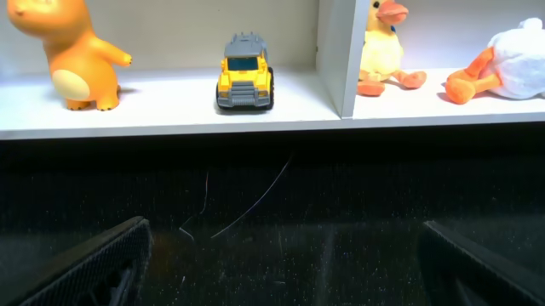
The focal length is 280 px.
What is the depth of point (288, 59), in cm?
45.6
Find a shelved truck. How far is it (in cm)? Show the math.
Pixel: (244, 71)
Endpoints: (221, 70), (271, 71)
Size in pixels = sqrt((271 - 221)^2 + (71 - 70)^2) = 50 px
Physical size: about 5.3 cm
Distance = focal length * physical size / size in pixels = 280 * 5.3 / 50 = 29.7 cm
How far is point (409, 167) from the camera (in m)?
0.383
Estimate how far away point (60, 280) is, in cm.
6.4
